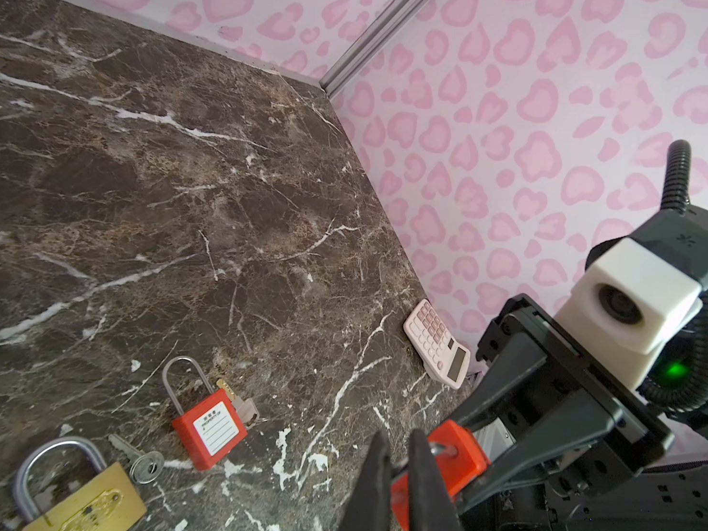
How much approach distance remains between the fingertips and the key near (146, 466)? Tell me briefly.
9.1 cm forward.
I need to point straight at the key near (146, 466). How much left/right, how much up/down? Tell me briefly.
It needs 18.4 cm to the left and 14.6 cm down.
